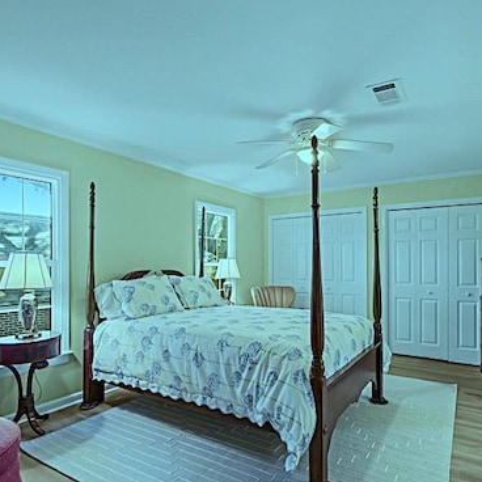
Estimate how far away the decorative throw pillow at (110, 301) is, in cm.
358.6
